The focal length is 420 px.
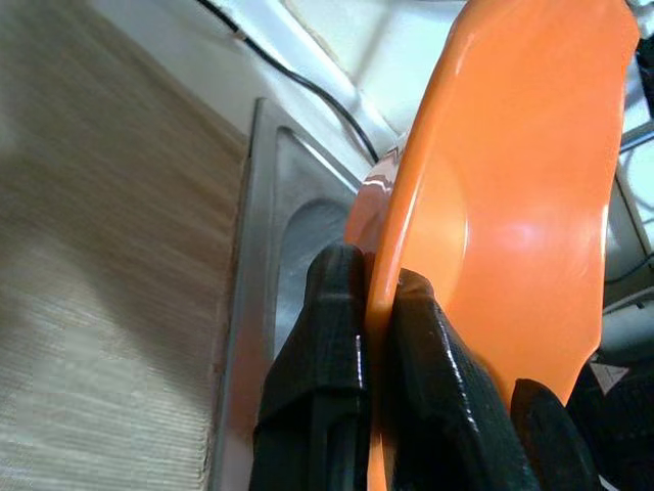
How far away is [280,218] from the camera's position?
271 millimetres

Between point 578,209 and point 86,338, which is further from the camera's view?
point 578,209

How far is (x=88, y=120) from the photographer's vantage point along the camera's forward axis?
0.183 metres

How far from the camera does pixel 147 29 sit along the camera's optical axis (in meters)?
0.248

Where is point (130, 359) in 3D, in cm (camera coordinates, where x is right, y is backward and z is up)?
(-7.3, -14.9, -4.2)

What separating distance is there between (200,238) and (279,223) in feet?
0.236

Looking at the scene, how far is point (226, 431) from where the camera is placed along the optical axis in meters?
0.166

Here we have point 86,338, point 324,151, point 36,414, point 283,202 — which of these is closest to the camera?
point 36,414

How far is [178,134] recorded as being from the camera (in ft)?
0.739

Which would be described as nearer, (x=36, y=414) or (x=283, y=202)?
(x=36, y=414)

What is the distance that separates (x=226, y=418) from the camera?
0.554 ft

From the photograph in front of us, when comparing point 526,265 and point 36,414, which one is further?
point 526,265

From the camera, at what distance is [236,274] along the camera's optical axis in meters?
0.212

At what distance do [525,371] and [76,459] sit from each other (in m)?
0.206

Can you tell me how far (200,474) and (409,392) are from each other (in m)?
0.125

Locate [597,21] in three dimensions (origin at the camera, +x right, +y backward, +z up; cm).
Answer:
(9.3, -14.0, 7.7)

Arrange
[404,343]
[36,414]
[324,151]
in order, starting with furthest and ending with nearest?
[324,151] → [36,414] → [404,343]

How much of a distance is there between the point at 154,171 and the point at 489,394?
18.6 centimetres

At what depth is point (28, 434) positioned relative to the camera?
117mm

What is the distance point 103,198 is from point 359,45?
0.289 meters

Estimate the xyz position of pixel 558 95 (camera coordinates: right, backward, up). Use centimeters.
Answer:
(9.6, -16.9, 6.3)

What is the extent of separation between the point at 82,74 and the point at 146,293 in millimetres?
111

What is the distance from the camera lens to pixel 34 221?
0.145m
